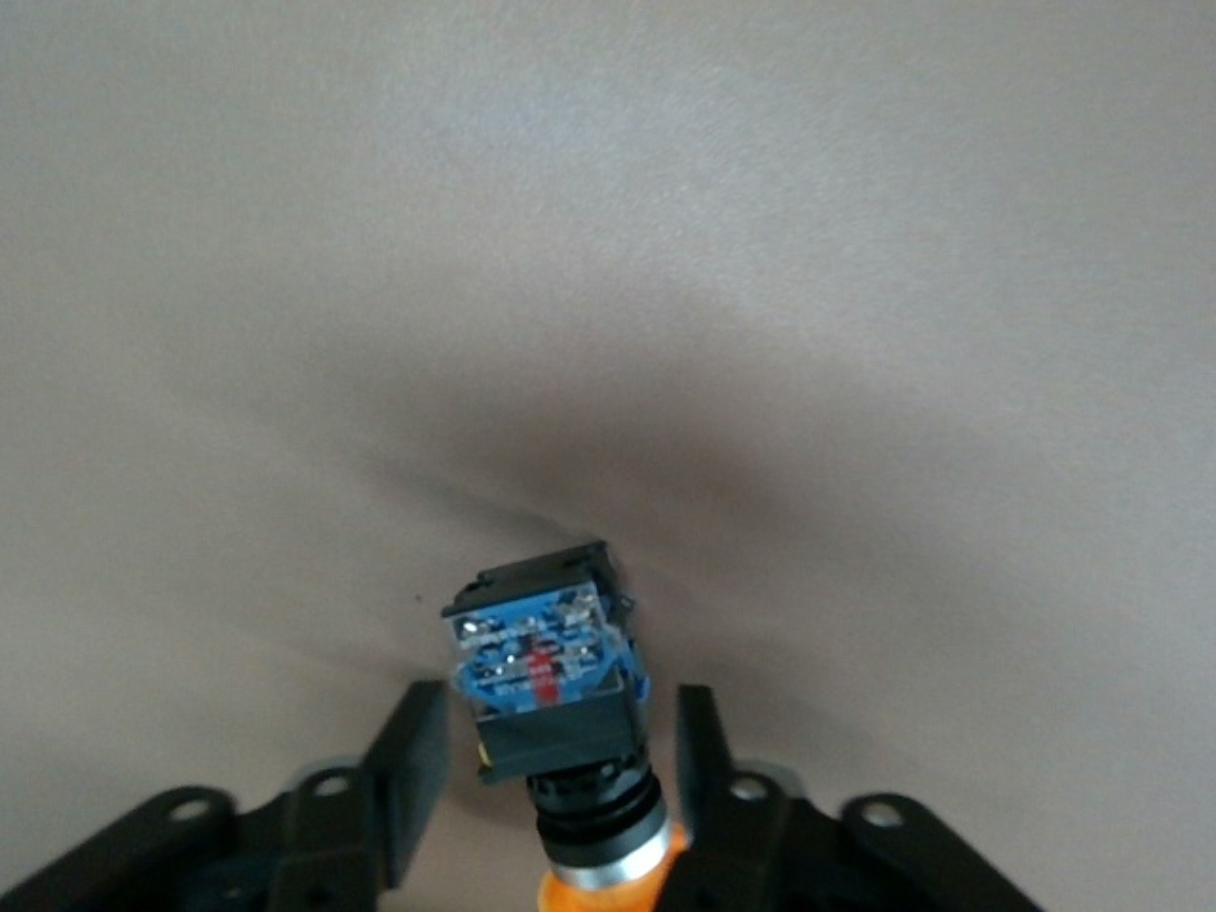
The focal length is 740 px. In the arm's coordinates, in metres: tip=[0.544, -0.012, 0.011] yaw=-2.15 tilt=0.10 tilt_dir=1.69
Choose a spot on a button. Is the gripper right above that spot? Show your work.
Button: at (553, 673)
Where the gripper would land: (564, 726)
Offset right in the image ≈ 0.001 m
Offset up in the image ≈ 0.022 m
Image right, in the arm's axes = (cos(yaw), sin(yaw)) = (cos(-2.15), sin(-2.15)) = (-0.547, -0.837)
Image up, in the arm's axes = (-sin(yaw), cos(yaw)) = (0.837, -0.547)
Move = offset right * image right + offset up * image up = 0.001 * (-0.547, -0.837) + 0.022 * (0.837, -0.547) = (0.018, -0.013) m
Goal = tip + move = (0.544, -0.012) + (0.018, -0.013) = (0.562, -0.025) m
Length of the move = sqrt(0.018^2 + (-0.013)^2) = 0.022 m
Lined up (within 0.02 m)? 0.022 >= 0.02, so no
